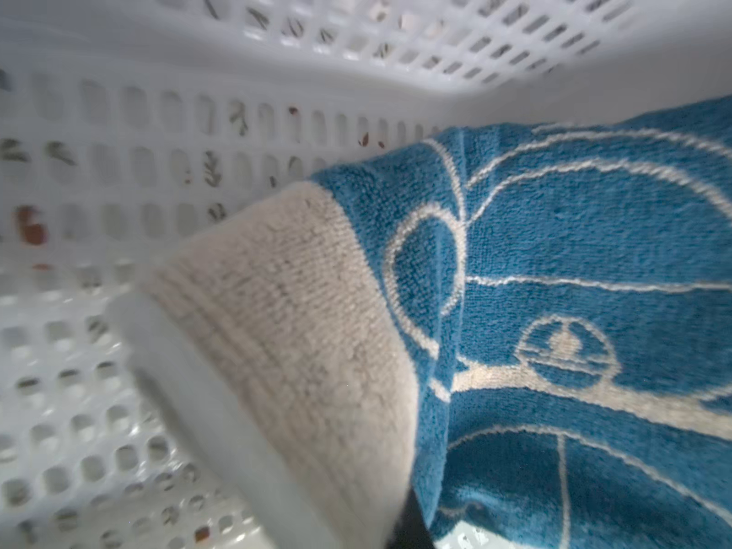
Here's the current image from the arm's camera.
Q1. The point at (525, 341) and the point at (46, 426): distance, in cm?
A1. roughly 17.1 cm

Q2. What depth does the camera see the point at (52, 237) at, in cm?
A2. Around 9.4 cm.

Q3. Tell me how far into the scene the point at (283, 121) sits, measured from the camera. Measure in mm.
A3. The depth is 114 mm.

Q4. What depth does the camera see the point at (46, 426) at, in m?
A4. 0.106 m from the camera.

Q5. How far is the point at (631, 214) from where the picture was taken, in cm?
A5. About 9.4 cm from the camera.

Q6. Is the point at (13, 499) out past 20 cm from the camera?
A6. No

